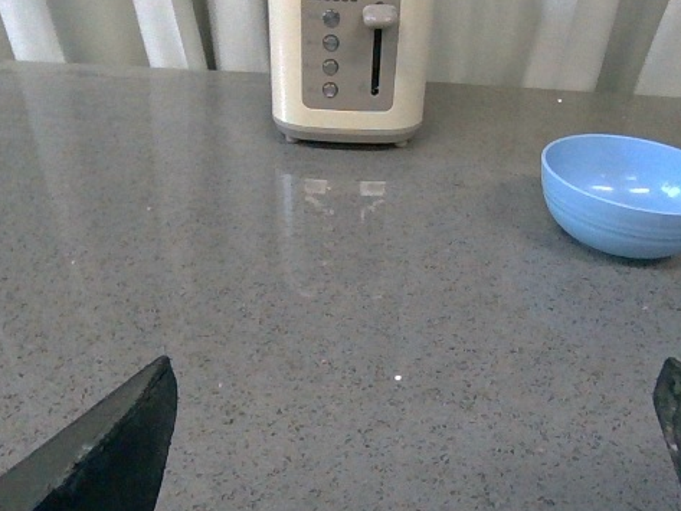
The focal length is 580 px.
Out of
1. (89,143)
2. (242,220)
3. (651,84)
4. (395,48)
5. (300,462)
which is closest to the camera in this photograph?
(300,462)

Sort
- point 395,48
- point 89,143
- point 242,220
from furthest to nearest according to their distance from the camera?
point 89,143, point 395,48, point 242,220

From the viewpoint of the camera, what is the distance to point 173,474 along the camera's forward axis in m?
0.252

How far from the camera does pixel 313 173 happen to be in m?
0.529

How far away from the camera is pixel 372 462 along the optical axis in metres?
0.259

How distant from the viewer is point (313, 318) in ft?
1.152

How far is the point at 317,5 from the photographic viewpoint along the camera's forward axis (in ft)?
1.610

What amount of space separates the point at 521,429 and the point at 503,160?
0.348 metres

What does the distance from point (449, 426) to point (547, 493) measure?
5.3 centimetres

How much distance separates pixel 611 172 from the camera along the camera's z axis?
0.481 m

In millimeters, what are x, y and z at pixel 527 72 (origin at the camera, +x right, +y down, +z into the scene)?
(253, -247, 768)

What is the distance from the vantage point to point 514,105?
71.8 centimetres

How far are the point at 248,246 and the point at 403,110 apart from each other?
220 mm

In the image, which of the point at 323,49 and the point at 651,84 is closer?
the point at 323,49

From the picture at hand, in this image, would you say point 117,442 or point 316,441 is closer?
point 117,442

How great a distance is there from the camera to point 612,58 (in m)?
0.770

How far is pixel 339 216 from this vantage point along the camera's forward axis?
46.2 cm

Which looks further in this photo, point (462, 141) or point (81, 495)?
point (462, 141)

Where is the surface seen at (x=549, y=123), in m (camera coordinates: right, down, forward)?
(0.247, -0.157, 0.672)

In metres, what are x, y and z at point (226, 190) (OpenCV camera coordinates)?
(-0.097, -0.056, 0.496)

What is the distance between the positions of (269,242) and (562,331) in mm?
210

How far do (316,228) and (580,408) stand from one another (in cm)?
23.3

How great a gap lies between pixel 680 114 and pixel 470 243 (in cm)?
47.2
